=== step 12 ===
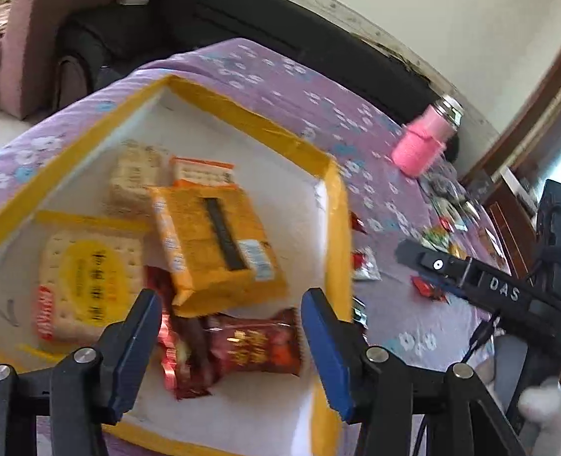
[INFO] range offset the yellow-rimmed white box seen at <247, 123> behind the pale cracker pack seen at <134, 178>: 5 inches
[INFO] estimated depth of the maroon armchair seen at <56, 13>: 30 inches
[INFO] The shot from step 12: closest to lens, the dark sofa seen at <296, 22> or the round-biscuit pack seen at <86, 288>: the round-biscuit pack
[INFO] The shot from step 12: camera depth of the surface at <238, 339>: 7 inches
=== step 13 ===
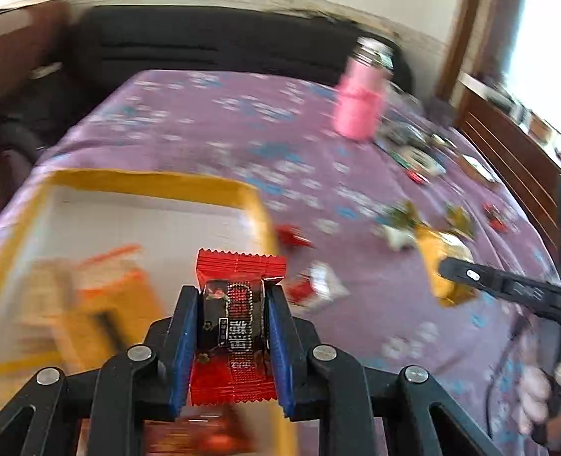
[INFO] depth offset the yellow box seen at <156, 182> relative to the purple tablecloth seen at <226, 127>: -7 inches
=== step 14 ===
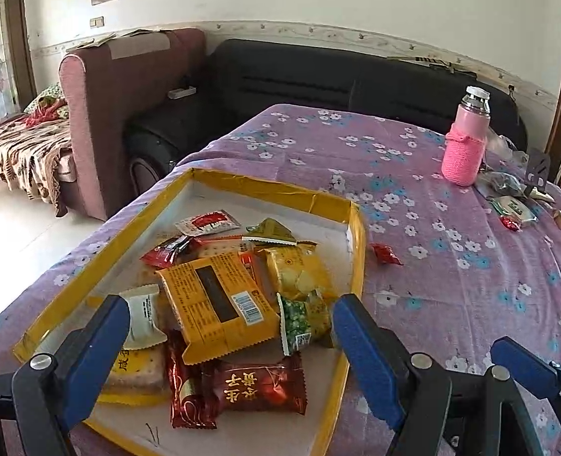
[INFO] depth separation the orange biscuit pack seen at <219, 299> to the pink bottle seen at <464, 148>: 10 inches
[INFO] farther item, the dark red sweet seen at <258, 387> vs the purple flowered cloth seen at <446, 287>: the purple flowered cloth
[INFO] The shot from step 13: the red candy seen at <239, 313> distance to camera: 4 inches
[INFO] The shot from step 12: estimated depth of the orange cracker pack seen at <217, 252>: 7 inches
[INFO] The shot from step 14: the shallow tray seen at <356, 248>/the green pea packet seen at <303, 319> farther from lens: the shallow tray
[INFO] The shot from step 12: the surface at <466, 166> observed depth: 71 inches
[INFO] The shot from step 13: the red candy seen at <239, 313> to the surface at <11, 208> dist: 13 inches
